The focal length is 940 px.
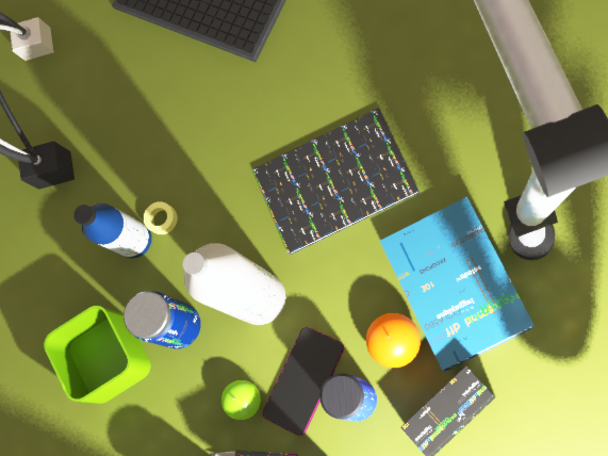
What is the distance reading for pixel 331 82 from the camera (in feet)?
5.316

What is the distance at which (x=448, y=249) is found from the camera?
1473 mm

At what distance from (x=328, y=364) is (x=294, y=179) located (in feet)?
1.034

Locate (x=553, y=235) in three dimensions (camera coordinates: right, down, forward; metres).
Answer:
(0.386, 0.013, 1.438)

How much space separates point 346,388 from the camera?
4.511ft

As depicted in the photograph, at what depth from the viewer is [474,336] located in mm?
1434

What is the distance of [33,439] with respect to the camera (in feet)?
5.268

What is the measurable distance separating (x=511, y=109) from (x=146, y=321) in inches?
26.61

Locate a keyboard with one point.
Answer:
[199,3]

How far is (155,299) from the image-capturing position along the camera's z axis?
1.453 meters

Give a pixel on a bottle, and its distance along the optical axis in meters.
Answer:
[233,285], 1.324 meters

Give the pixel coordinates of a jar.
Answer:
(162,320)

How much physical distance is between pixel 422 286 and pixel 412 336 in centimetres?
8.8

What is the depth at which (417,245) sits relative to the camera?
4.877 ft

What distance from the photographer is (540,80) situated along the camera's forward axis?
729 mm

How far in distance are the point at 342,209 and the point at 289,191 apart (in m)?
0.098

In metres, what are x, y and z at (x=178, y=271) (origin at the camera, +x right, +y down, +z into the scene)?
(-0.211, 0.073, 1.611)
